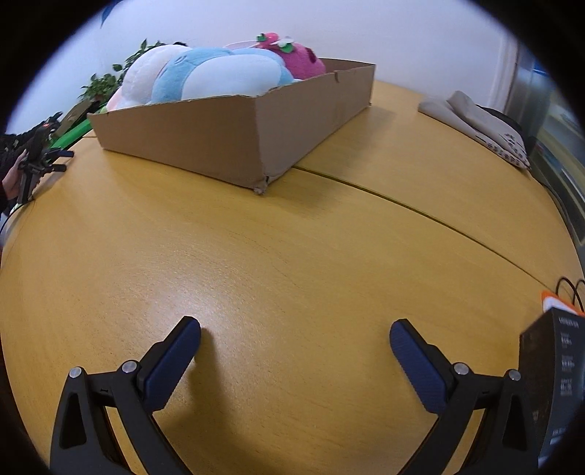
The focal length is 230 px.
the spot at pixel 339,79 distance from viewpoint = 0.199m
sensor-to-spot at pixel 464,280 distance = 0.132m
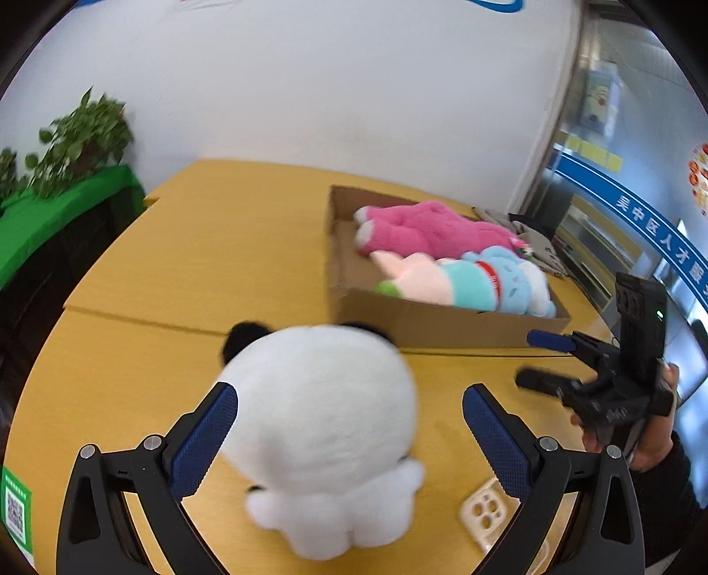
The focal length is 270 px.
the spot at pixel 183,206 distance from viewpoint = 0.519m
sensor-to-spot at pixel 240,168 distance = 0.775m
